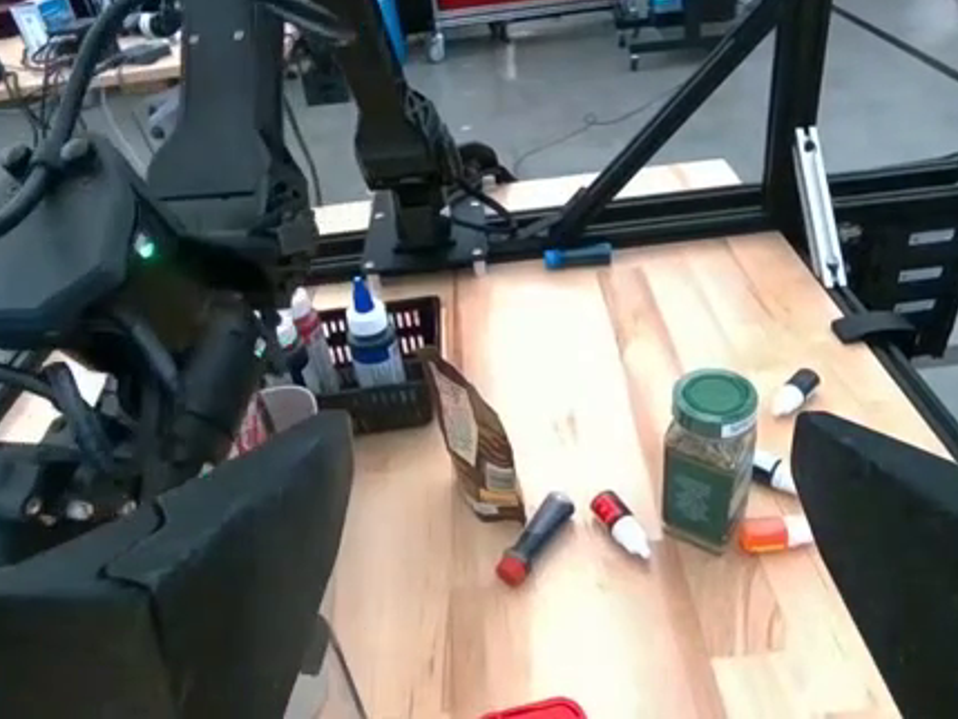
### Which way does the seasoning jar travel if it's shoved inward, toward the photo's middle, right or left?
left

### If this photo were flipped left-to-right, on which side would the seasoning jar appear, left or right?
left

